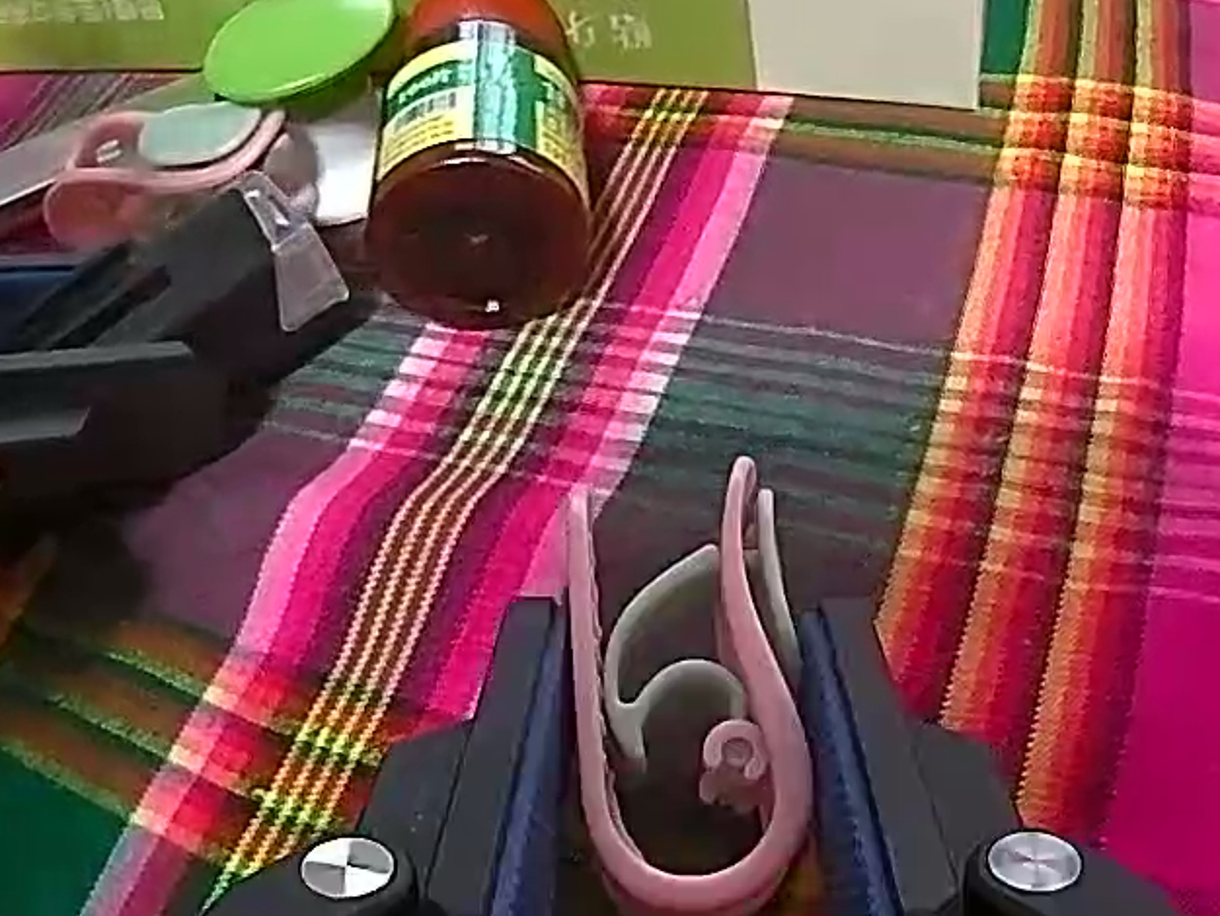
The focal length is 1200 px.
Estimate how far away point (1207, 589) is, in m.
0.129
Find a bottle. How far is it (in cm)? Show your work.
Position in the image: (478, 162)
Edges: (377, 152), (585, 152)
Span in pixels = 585 - 377 = 208 px
Actual span: about 2.9 cm
Depth = focal length * actual span / span in pixels = 1200 * 2.9 / 208 = 16.7 cm
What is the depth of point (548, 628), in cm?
11.2
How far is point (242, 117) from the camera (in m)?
0.178
